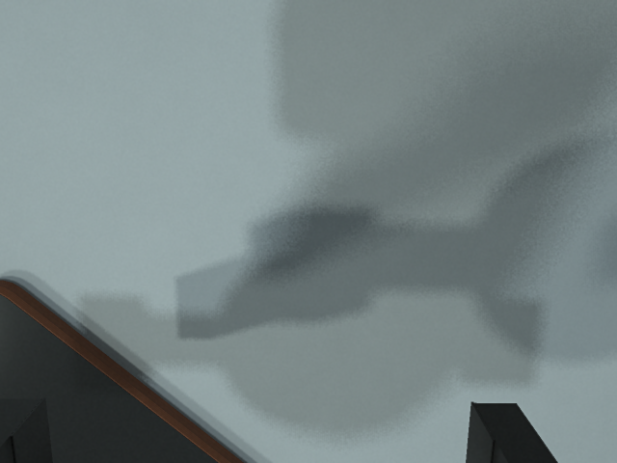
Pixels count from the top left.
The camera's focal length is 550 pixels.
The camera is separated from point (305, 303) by 18.9 centimetres.
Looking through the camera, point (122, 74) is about 17.1 centimetres away.
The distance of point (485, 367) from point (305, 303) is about 6.8 centimetres.
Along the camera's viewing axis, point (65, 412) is 18.9 centimetres out.
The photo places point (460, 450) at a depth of 20.2 centimetres.
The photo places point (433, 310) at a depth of 19.0 centimetres.
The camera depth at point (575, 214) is 18.2 centimetres.
